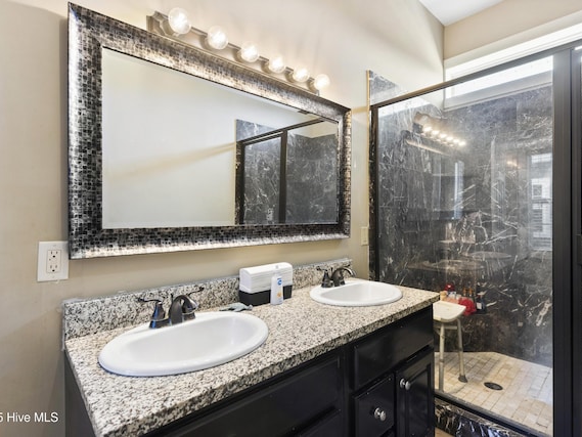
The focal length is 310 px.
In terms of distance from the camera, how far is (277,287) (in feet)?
4.42

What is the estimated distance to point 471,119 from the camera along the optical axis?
213 centimetres

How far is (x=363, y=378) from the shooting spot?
42.7 inches

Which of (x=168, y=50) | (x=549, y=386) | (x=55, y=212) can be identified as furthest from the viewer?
(x=549, y=386)

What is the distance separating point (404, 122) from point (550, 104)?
0.84 m

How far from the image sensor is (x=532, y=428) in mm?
1592

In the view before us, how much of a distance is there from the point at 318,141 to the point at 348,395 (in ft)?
4.17

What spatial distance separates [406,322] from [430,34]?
255cm

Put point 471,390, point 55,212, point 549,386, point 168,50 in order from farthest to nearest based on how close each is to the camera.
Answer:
1. point 471,390
2. point 549,386
3. point 168,50
4. point 55,212

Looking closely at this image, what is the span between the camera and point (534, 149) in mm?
1722

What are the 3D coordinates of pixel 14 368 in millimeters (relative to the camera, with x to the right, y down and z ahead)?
(-804, 438, 905)

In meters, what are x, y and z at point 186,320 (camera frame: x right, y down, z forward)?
(-0.36, 0.35, 1.06)

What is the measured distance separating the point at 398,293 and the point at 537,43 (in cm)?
236

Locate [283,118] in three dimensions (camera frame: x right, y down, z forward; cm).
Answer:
(-4, -51, 158)

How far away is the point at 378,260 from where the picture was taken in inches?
84.1

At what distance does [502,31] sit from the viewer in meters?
2.47

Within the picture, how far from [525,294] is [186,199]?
6.64 feet

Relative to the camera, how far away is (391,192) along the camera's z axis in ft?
7.12

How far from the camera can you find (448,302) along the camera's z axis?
2156 mm

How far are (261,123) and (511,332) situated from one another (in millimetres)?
2009

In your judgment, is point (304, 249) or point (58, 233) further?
point (304, 249)

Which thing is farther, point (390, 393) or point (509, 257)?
point (509, 257)

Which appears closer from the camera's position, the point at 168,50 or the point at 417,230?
the point at 168,50
